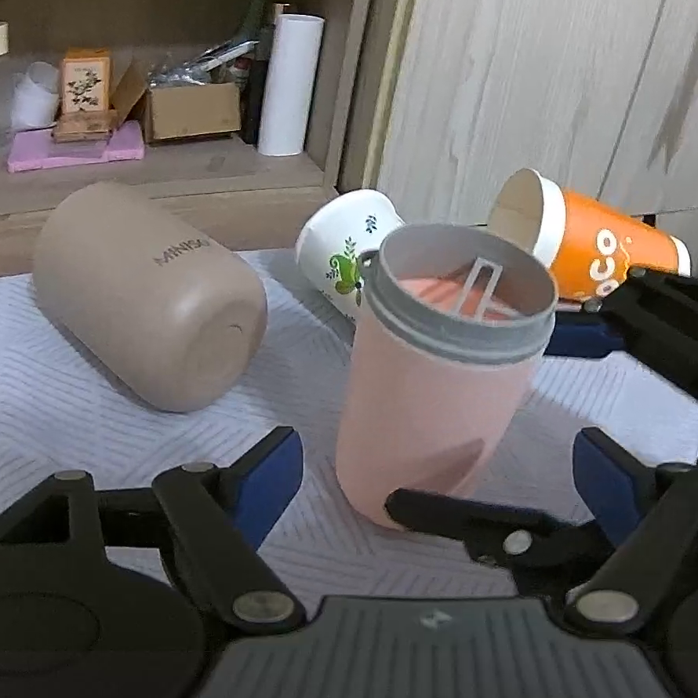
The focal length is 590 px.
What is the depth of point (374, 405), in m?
0.187
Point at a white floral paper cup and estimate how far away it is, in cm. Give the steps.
Location: (341, 259)
Endpoints: (320, 292), (370, 189)
Size in the image = sqrt((370 - 320)^2 + (292 - 189)^2) = 114 px
Physical size ≈ 6.2 cm
Depth = focal length * physical size / size in the image = 590 * 6.2 / 114 = 32.1 cm
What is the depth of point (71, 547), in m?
0.062
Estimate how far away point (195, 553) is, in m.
0.069
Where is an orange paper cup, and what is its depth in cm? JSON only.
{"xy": [590, 249], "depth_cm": 35.8}
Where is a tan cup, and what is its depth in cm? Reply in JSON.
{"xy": [150, 306], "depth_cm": 20.9}
